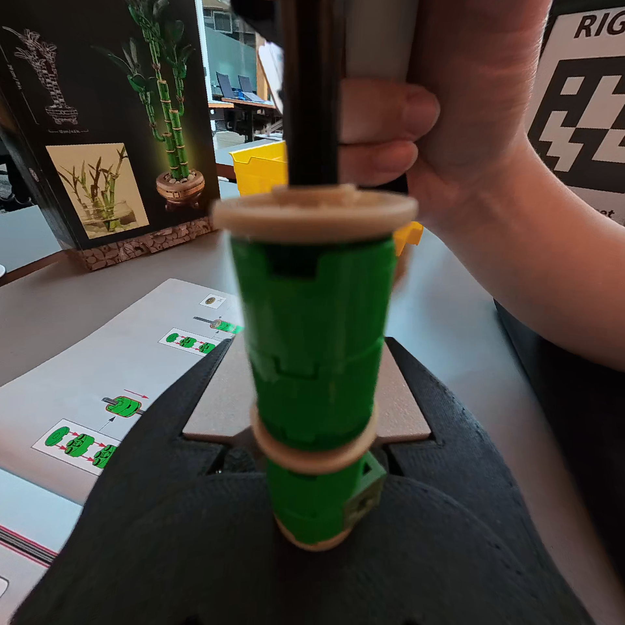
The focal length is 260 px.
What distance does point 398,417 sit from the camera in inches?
2.69

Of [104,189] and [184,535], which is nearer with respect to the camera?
[184,535]

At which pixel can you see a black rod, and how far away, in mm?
(311, 101), 32 mm

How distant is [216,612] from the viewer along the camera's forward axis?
3.8 cm

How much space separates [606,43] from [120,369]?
66.8 cm

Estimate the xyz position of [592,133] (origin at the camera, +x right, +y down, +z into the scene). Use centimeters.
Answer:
(40.6, -25.9, 38.0)

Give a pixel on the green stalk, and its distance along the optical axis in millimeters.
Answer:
[314,341], 35 millimeters

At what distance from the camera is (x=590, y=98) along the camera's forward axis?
36.6 centimetres

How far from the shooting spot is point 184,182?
1.102 ft

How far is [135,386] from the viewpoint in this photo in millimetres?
188

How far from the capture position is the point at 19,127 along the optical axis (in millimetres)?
211

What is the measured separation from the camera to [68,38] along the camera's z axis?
0.21m

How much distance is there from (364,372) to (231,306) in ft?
0.82

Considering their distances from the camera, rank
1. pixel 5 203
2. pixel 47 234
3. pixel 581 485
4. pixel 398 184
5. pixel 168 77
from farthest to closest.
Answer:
pixel 5 203
pixel 47 234
pixel 168 77
pixel 581 485
pixel 398 184

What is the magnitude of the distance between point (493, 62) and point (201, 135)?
349 mm

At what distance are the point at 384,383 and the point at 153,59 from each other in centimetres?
37.5

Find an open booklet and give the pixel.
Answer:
[111,365]

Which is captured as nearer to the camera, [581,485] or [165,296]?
[581,485]

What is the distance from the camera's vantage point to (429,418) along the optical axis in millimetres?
68

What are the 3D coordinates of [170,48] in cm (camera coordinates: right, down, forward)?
(-14.5, -27.0, 26.9)
